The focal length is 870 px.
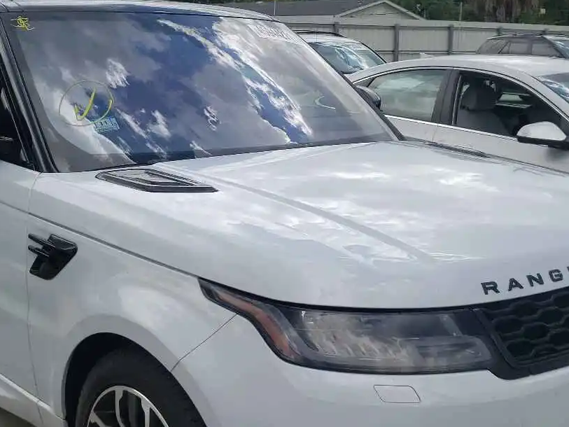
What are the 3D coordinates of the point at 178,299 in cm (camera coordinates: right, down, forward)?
(-27, 22, 225)

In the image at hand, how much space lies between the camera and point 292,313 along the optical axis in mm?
2078

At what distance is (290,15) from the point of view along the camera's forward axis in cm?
4499

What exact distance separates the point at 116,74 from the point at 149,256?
1059 millimetres

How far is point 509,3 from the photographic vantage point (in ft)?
156

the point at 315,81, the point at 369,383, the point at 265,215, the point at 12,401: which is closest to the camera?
the point at 369,383

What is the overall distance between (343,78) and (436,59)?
277 cm

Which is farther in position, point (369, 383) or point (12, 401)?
point (12, 401)

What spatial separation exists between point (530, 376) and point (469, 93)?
4308mm

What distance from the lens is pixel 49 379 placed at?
9.11ft

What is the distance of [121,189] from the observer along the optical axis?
264 cm

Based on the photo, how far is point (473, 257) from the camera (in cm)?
219

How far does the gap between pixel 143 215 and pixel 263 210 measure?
34 cm

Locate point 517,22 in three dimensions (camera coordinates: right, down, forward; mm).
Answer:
(12303, -10070, 47163)

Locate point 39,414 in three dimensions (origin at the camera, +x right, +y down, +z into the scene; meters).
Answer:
(-0.83, 0.68, 2.91)

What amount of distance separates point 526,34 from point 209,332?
2005 centimetres

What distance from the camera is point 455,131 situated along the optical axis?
6.10 meters

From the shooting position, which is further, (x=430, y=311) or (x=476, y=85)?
(x=476, y=85)

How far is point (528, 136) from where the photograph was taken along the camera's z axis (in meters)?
5.01

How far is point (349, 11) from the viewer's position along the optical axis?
51.4 metres

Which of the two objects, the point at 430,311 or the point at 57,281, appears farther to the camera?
the point at 57,281

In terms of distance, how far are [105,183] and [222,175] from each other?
1.21 feet

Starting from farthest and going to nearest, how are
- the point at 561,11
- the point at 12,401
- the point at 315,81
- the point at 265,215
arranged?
1. the point at 561,11
2. the point at 315,81
3. the point at 12,401
4. the point at 265,215
